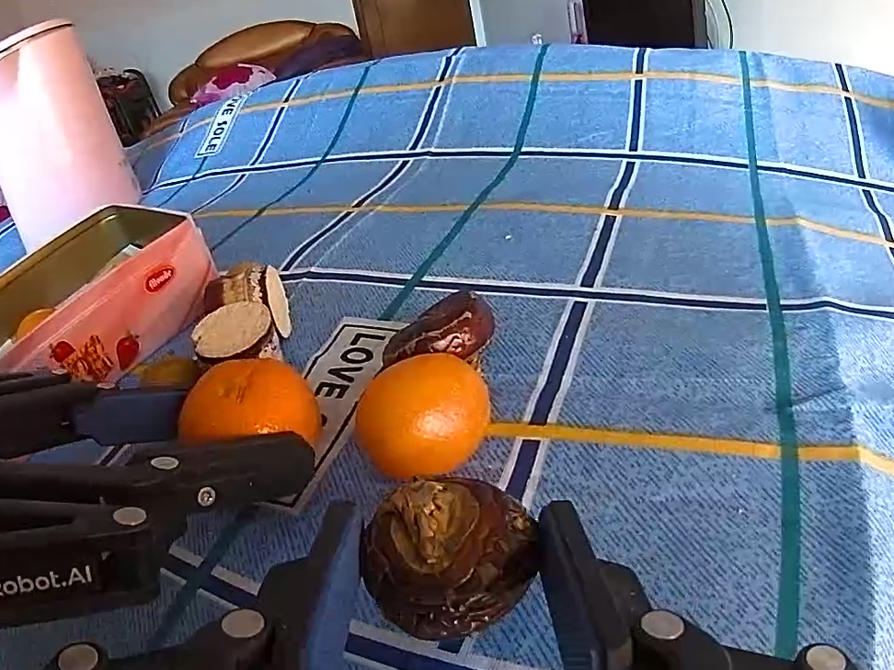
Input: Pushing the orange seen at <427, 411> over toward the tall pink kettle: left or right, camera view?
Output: left
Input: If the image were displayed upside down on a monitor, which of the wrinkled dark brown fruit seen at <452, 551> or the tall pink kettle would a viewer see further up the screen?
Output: the wrinkled dark brown fruit
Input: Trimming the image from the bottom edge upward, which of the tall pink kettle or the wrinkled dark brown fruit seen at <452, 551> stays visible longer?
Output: the tall pink kettle
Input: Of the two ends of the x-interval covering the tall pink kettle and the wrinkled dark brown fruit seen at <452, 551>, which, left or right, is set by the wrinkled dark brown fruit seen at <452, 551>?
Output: right
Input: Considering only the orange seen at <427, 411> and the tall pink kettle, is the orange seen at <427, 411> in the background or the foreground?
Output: the foreground
